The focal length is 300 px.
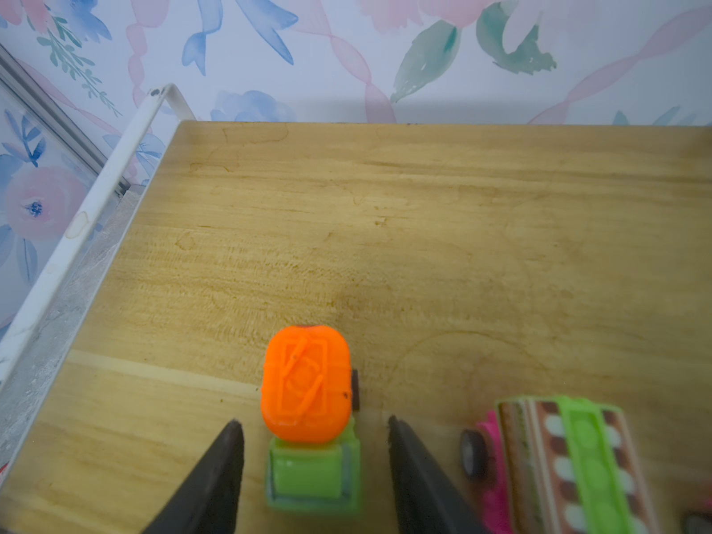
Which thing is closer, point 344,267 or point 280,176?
point 344,267

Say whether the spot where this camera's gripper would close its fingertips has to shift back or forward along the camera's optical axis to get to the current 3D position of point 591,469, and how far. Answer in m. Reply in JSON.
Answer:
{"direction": "back", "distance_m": 0.018}

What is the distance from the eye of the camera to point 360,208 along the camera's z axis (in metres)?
0.146

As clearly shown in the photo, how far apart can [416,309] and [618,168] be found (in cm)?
11.3

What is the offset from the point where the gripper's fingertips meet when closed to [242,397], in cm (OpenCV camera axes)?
(-3.0, -0.3, 1.7)

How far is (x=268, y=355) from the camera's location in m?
0.084

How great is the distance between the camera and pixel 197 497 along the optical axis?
2.39 inches

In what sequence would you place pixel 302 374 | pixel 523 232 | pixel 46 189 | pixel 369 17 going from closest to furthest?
pixel 302 374, pixel 523 232, pixel 369 17, pixel 46 189

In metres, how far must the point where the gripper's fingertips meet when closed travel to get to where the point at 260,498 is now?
0.029

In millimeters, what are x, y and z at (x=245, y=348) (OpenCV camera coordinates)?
(-46, 31, 118)

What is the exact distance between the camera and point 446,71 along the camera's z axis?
332mm

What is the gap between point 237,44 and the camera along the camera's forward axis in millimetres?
338

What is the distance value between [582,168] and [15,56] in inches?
28.39

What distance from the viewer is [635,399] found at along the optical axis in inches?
4.40

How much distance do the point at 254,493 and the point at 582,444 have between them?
0.095 m

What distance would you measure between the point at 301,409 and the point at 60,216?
29.15 inches

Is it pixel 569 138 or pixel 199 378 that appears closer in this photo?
pixel 199 378

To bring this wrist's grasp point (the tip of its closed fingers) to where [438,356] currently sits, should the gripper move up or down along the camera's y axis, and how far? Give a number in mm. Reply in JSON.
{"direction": "up", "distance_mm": 19}

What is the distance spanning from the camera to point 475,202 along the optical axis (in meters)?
0.147

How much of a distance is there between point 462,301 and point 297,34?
0.334m

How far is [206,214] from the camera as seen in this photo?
5.79 inches

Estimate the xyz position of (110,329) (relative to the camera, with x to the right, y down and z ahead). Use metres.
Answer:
(-0.111, 0.026, 0.121)

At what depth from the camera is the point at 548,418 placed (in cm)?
7.9

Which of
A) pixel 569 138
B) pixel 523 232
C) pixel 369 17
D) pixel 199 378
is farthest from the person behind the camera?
pixel 369 17

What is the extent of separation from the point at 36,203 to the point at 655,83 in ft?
2.881

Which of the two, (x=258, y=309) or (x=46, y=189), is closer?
(x=258, y=309)

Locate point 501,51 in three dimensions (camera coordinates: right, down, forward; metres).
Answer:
(0.137, -0.194, 0.310)
